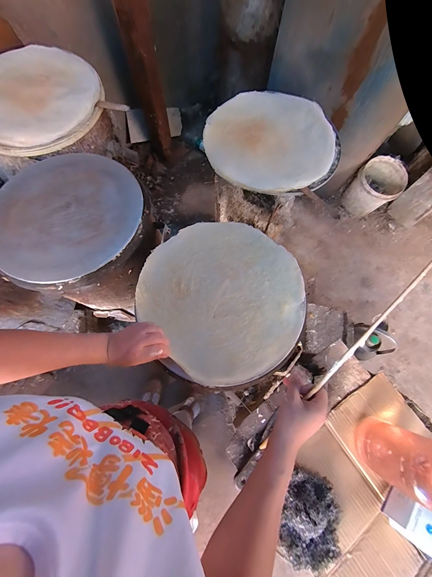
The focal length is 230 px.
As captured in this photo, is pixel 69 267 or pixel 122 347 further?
pixel 69 267

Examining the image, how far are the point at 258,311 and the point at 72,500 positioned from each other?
1.327 feet

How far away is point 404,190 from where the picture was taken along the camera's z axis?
57.81 inches

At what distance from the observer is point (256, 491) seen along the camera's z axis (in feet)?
1.072

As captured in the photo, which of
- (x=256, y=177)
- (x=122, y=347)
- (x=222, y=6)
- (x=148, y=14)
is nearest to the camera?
(x=122, y=347)

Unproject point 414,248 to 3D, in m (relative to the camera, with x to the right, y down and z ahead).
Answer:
(1.352, -0.274, 1.602)

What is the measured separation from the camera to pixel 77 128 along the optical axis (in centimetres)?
67.4

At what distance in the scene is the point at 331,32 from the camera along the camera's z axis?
3.237 feet

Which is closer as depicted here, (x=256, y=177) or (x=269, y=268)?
(x=269, y=268)

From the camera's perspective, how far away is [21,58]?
73.1 cm

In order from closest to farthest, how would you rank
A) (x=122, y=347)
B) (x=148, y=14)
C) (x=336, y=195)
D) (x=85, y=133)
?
1. (x=122, y=347)
2. (x=85, y=133)
3. (x=148, y=14)
4. (x=336, y=195)

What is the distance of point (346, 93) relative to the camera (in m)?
1.102

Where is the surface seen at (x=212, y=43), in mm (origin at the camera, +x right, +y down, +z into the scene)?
(-21, -1514, 1456)

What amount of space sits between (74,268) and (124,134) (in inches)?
52.31

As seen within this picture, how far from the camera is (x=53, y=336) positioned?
38.3cm

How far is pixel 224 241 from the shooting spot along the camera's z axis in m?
0.573

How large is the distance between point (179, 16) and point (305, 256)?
4.790 ft

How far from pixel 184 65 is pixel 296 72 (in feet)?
2.465

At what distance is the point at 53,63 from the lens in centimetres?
73.6

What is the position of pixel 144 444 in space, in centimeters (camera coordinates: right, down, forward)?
(-8.9, 19.4, 29.3)

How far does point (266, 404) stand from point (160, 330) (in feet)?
1.067

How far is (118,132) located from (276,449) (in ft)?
3.574

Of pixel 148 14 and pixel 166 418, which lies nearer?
pixel 166 418
